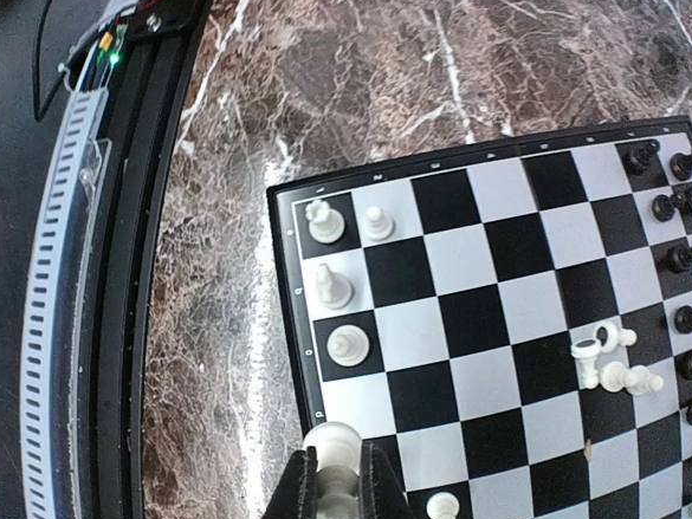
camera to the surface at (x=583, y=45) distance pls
23.0 centimeters
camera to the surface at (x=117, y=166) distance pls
26.0 centimeters
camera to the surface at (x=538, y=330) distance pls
18.5 centimeters
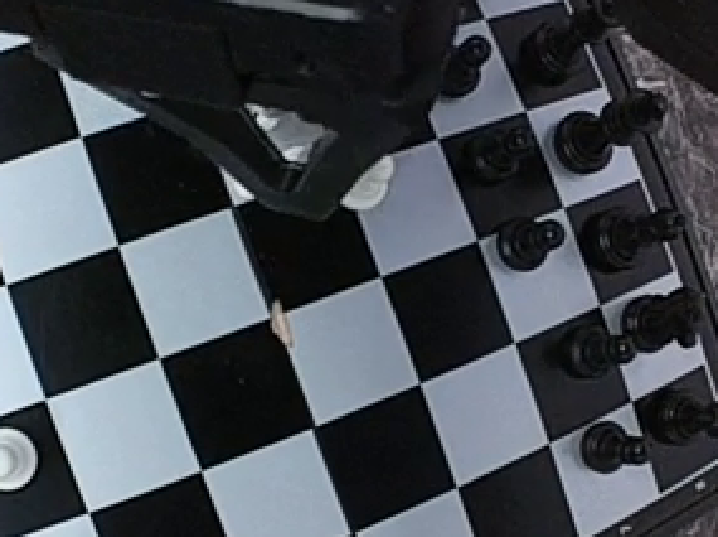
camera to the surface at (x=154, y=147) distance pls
22.7 centimeters
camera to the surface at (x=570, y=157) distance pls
25.5 centimeters
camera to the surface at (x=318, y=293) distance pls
23.4 centimeters
